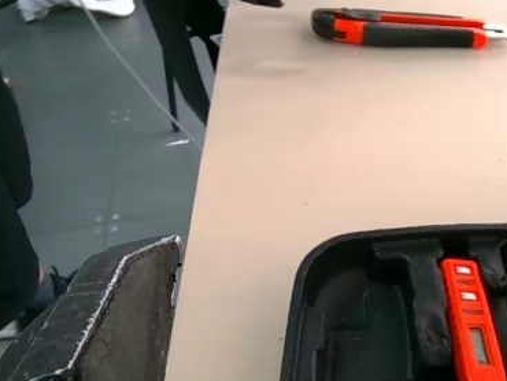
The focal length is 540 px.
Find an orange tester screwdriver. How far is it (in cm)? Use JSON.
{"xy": [481, 374], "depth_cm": 20.8}
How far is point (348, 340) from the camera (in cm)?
23.8
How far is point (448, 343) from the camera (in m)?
0.222
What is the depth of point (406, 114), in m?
0.367
